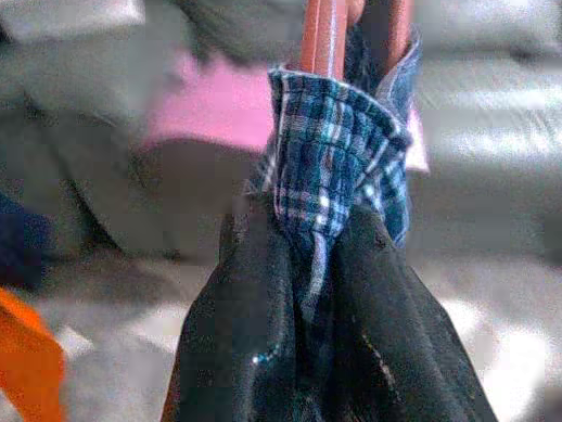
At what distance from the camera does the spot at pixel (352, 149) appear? That's 2.9 in.
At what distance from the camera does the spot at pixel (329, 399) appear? That's 2.7 in.
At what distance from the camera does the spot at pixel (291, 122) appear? That's 2.9 in.
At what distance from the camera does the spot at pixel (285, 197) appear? That's 2.9 in.
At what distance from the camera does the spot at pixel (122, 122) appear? That's 33.5 in.
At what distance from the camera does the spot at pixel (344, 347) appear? That's 2.5 in.
